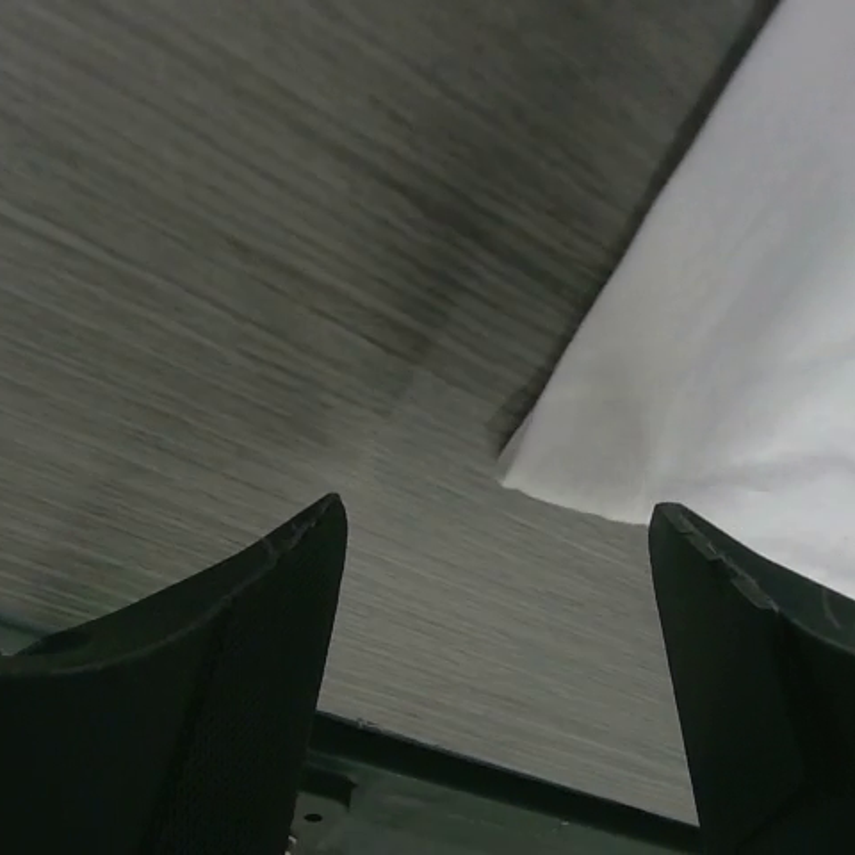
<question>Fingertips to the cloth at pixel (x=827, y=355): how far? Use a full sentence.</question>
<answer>The cloth at pixel (x=827, y=355) lies roughly 78 millimetres from the fingertips.</answer>
